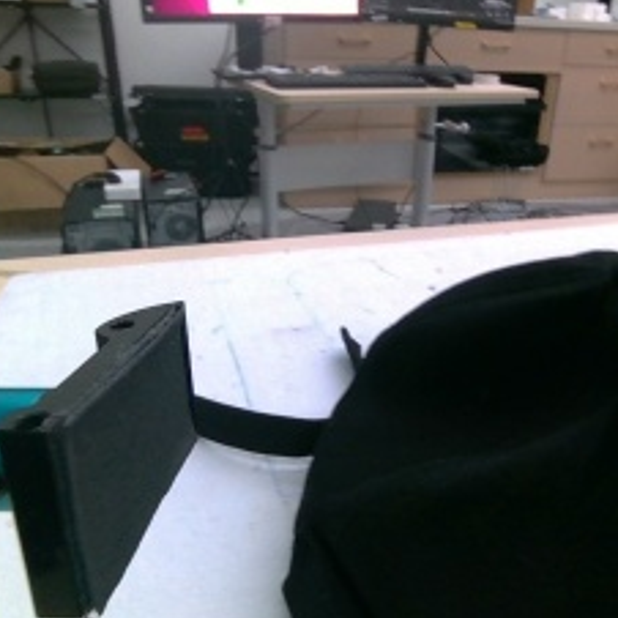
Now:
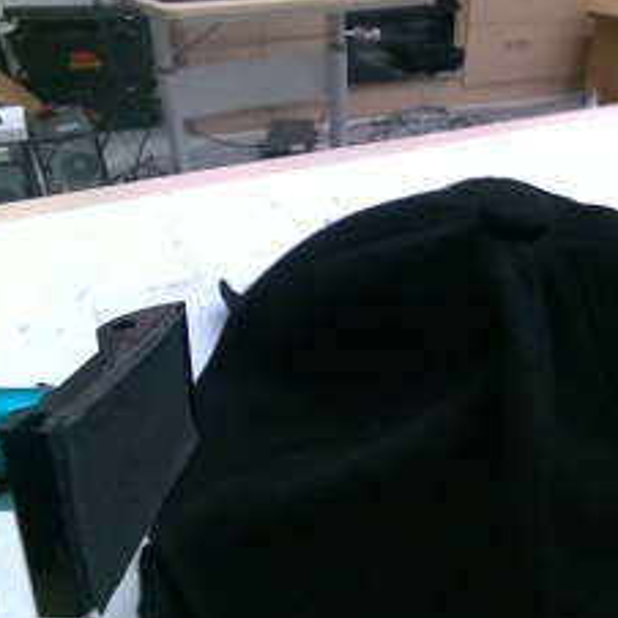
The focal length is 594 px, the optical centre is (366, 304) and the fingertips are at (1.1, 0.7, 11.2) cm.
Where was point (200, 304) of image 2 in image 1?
[320, 348]
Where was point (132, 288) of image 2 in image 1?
[259, 328]
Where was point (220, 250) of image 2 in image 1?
[336, 303]
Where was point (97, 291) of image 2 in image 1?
[229, 327]
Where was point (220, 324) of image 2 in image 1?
[344, 365]
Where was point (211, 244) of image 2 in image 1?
[328, 298]
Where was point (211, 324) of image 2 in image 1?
[334, 366]
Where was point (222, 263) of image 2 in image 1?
[339, 315]
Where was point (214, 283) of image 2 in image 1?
[335, 329]
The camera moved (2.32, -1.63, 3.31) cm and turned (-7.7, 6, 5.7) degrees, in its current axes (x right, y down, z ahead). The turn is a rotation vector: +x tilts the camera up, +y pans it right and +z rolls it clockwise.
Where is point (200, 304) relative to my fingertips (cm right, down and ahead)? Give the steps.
Match in image 1: (320, 348)
Lens distortion: small
Corrected for the turn = (320, 348) rotated by (7.7, -6, -5.7) degrees = (257, 276)
Parallax in x = 257 - 200 = 57 px
Pixels from centre = 257 - 366 = -109 px
Depth = (focal length · move right - pixels from centre · move ahead) / parallax = (594 · 2.32 - (-109) · 3.31) / 57 = (1378.08 - (-360.79)) / 57 = 1738.87 / 57 = 30.5 cm
Right of the camera = (x - centre x) · depth / focal length = (200 - 366) · 30.5 / 594 = -8.5 cm
Down from the camera = (y - centre y) · depth / focal length = (304 - 304) · 30.5 / 594 = 0.0 cm
From the fingertips = (right, down, depth) - fingertips = (-8.5, 0.0, 30.5) - (1.1, 0.7, 11.2) = (-9.6, -0.7, 19.3) cm
Would the fingertips close on that exact spot? no
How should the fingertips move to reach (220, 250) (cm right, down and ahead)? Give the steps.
Match in image 1: (336, 303)
Lens distortion: small
Corrected for the turn = (336, 303) rotated by (7.7, -6, -5.7) degrees = (269, 228)
Parallax in x = 269 - 220 = 49 px
Pixels from centre = 269 - 366 = -97 px
Depth = (focal length · move right - pixels from centre · move ahead) / parallax = (594 · 2.32 - (-97) · 3.31) / 49 = (1378.08 - (-321.07)) / 49 = 1699.15 / 49 = 34.7 cm
Right of the camera = (x - centre x) · depth / focal length = (220 - 366) · 34.7 / 594 = -8.5 cm
Down from the camera = (y - centre y) · depth / focal length = (250 - 304) · 34.7 / 594 = -3.2 cm
From the fingertips = (right, down, depth) - fingertips = (-8.5, -3.2, 34.7) - (1.1, 0.7, 11.2) = (-9.6, -3.9, 23.5) cm
Would the fingertips close on that exact spot? no
